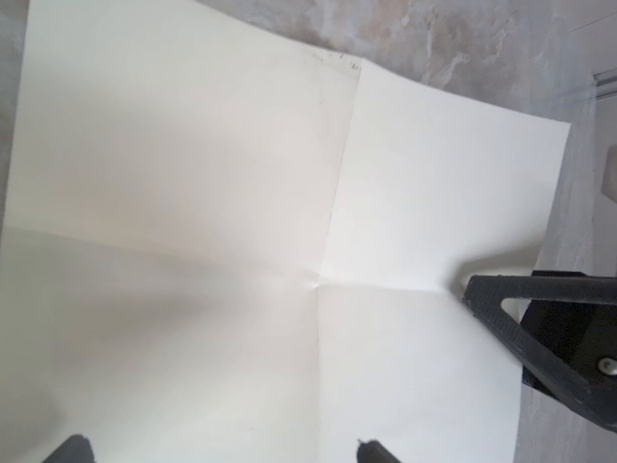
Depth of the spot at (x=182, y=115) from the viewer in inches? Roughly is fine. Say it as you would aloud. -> five inches
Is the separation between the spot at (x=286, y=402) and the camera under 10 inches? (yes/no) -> yes
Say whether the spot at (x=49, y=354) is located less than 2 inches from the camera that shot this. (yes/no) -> no
